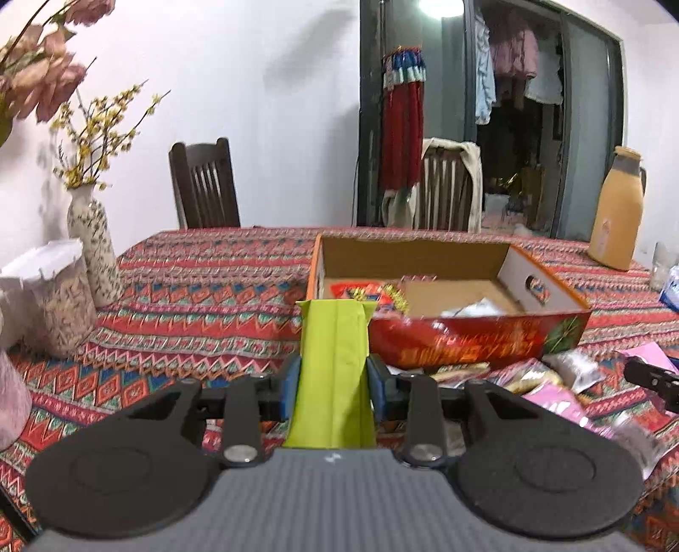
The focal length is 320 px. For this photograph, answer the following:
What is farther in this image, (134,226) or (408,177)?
(408,177)

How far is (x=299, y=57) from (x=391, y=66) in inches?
24.70

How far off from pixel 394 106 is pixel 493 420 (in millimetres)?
1628

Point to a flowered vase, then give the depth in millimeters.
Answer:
[91,250], 368 millimeters

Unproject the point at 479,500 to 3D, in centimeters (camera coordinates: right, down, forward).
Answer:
(2.5, 3.8, 4.2)

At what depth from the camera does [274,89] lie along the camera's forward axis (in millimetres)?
1635

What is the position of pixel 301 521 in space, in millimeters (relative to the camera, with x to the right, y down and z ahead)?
(-5, 39, 41)

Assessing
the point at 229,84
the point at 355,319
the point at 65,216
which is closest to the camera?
the point at 355,319

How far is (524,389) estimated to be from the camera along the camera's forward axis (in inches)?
9.48

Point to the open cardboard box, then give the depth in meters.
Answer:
(479,339), 0.286 meters

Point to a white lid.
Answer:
(44, 257)

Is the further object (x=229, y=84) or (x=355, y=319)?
(x=229, y=84)

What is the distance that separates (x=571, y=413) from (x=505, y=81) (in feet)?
11.42

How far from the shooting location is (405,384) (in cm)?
10.2

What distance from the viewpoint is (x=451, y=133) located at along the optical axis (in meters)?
1.90

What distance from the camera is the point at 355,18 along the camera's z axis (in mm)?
1466

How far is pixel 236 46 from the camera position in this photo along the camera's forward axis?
1.09 meters

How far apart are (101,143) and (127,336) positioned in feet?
0.99

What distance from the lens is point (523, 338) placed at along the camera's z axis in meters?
0.29

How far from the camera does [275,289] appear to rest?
0.47 metres

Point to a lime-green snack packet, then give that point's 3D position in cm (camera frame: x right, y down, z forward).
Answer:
[335, 365], at (0.0, 3.5, 13.2)

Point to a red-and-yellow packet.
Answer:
(365, 293)
